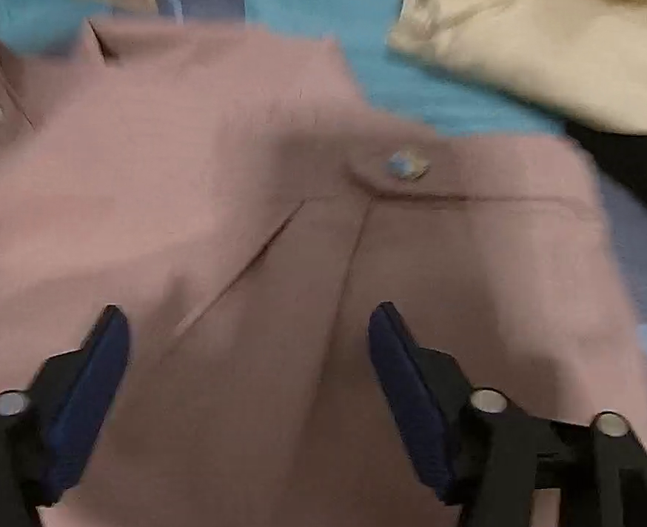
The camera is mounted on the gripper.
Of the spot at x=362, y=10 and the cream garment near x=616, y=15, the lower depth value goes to the cream garment near x=616, y=15.
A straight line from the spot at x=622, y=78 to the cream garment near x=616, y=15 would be 3.6 cm long.
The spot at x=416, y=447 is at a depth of 8.1 cm.
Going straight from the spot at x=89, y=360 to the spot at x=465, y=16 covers 21.2 cm.
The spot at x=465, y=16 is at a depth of 19.1 cm.
